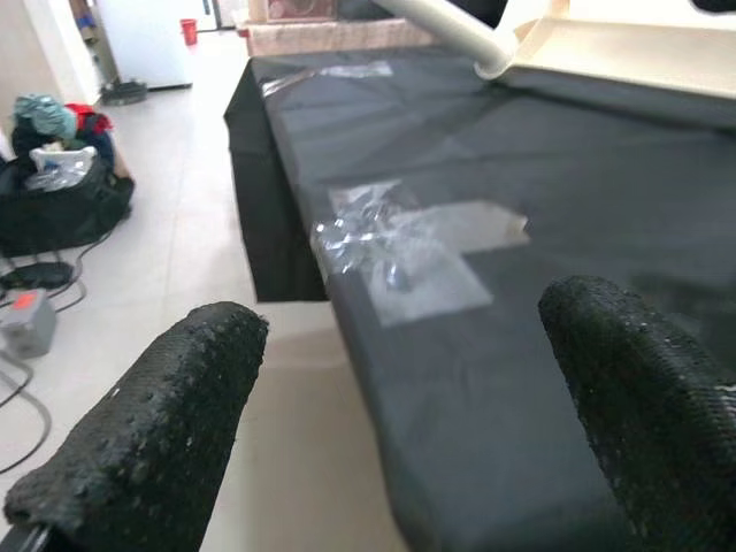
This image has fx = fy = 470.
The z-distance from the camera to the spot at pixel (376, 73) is 63 centimetres.
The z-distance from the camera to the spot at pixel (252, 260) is 105 centimetres.
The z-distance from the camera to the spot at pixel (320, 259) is 27 centimetres.
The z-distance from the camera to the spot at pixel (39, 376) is 115 centimetres.
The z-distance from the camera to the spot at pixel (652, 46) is 45 centimetres.
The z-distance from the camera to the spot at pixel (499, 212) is 30 centimetres.
